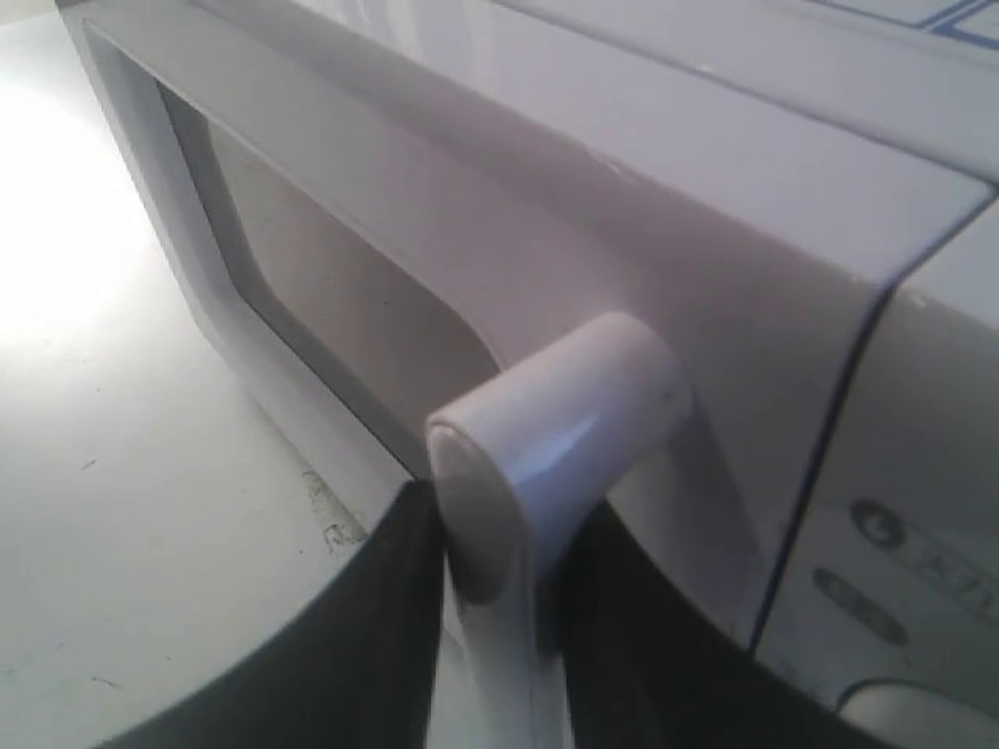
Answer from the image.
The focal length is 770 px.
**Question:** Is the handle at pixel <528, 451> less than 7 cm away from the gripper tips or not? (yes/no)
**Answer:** yes

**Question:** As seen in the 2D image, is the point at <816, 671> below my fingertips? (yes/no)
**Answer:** yes

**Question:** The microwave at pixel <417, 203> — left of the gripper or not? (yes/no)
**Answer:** yes

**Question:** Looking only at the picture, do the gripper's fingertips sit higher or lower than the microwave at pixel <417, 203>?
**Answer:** lower

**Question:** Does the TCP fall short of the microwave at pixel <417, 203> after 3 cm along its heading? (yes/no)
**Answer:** yes

